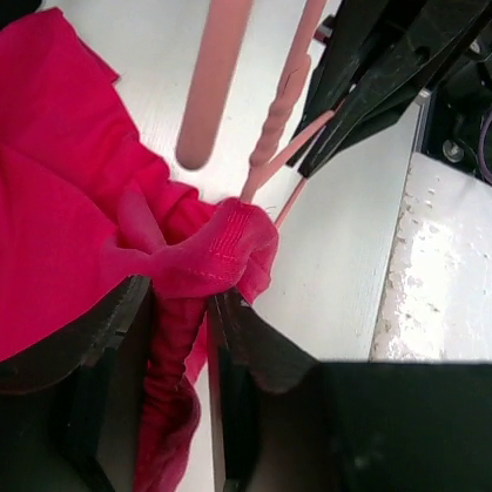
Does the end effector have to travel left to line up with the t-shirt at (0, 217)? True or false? true
